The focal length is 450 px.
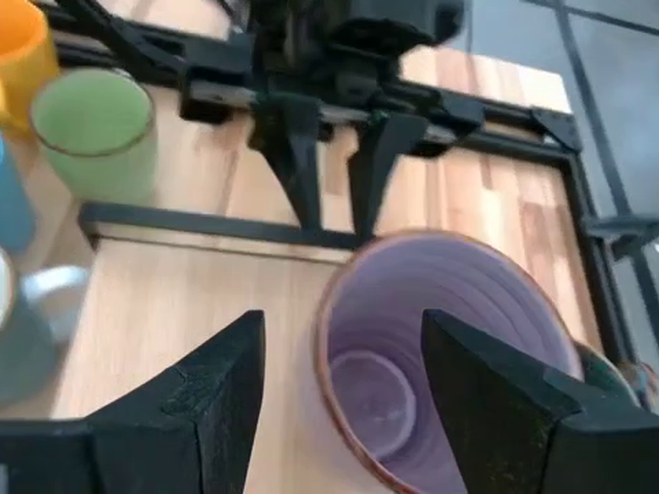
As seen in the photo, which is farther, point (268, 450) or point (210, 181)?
point (210, 181)

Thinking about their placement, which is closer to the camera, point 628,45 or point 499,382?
point 499,382

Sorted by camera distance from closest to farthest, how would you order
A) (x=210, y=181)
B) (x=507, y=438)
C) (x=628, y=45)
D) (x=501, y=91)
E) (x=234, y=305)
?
(x=507, y=438) → (x=234, y=305) → (x=210, y=181) → (x=501, y=91) → (x=628, y=45)

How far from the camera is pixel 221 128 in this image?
0.475 metres

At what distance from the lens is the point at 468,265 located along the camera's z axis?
0.163 meters

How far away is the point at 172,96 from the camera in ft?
1.574

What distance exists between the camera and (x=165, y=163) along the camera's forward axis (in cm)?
43.7

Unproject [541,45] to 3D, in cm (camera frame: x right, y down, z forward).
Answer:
(104.9, -99.8, 226.4)

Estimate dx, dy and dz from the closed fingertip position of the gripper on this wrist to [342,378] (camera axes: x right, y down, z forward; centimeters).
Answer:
(0.1, 4.6, 11.3)

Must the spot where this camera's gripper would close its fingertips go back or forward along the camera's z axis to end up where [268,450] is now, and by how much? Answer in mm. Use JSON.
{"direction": "forward", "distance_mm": 95}

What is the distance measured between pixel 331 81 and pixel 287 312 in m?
0.130

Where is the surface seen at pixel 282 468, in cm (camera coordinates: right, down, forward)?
(-2.2, 10.2, 20.3)

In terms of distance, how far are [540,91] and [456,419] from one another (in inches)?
25.57

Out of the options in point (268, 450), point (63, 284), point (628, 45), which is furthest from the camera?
point (628, 45)

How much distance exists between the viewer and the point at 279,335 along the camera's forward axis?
0.758ft

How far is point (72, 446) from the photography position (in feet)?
0.111

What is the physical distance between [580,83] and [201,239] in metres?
2.438

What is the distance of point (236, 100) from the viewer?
0.246 meters

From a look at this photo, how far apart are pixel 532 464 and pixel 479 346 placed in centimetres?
2.3

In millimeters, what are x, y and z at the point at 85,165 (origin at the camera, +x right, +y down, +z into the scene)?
(-175, -59, 312)

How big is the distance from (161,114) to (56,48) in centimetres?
13.0

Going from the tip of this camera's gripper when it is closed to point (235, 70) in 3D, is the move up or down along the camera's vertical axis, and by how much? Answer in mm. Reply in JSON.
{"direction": "up", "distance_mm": 107}

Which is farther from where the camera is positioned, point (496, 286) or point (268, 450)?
point (268, 450)

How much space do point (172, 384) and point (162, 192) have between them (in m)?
0.386

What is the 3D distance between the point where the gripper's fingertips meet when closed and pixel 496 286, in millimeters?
76

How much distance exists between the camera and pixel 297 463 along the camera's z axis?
20.6 centimetres

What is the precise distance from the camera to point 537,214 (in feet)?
1.698
